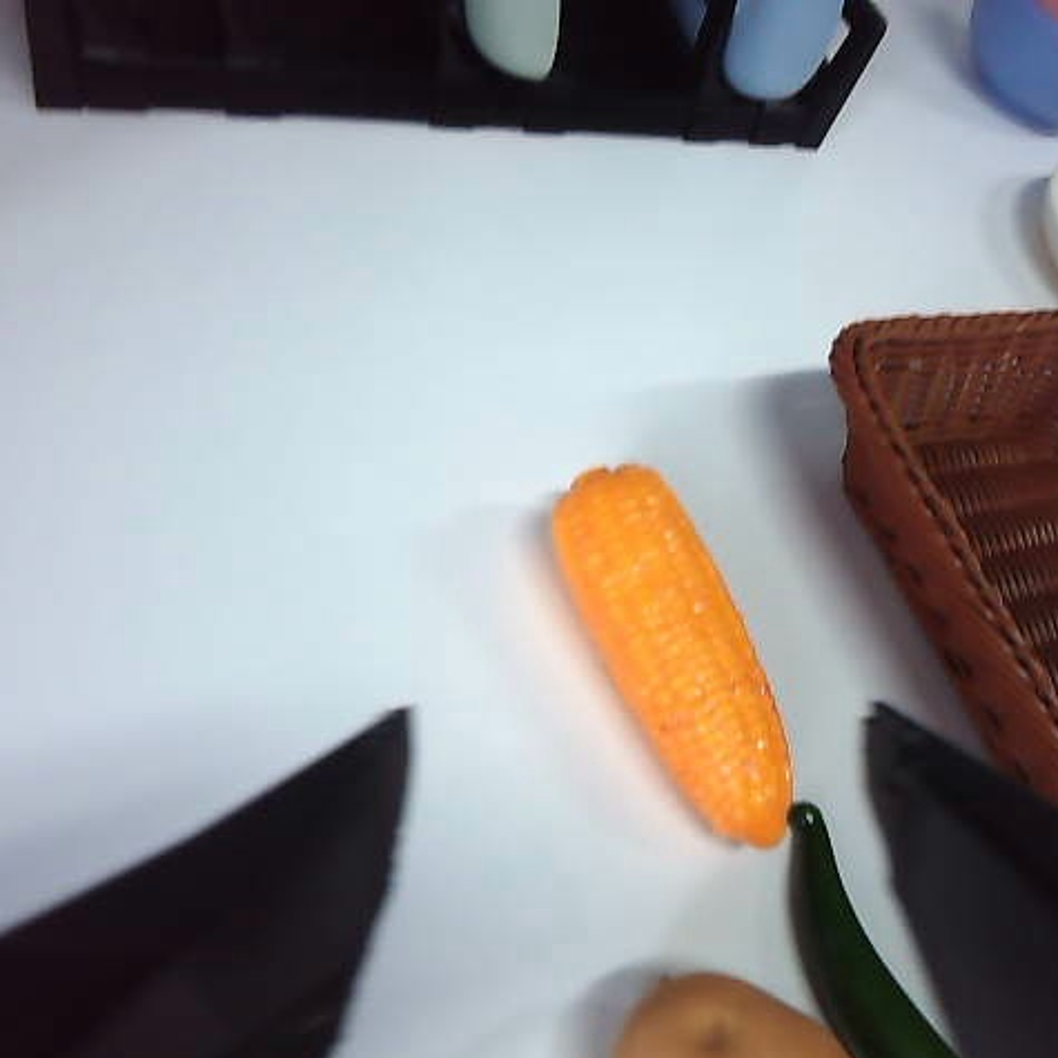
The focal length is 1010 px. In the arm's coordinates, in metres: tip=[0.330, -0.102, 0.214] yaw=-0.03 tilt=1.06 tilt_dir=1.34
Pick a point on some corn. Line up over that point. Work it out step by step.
Corn: at (669, 647)
Going straight down, the gripper lands at: (410, 1050)
Error right in the picture ≈ 0.059 m
Error up in the picture ≈ 0.110 m
Picture right, in the arm's axes = (cos(yaw), sin(yaw)) = (cos(-0.03), sin(-0.03)) = (1.000, -0.030)
Picture up, in the arm's axes = (-sin(yaw), cos(yaw)) = (0.030, 1.000)
Move = error right × picture right + error up × picture up = 0.059 × (1.000, -0.030) + 0.110 × (0.030, 1.000) = (0.062, 0.108) m
New position = tip + move = (0.330, -0.102) + (0.062, 0.108) = (0.392, 0.006) m
Distance to move = √(0.062² + 0.108²) = 0.125 m
Lined up before moving (within 0.02 m)? 0.125 ≥ 0.02, so no
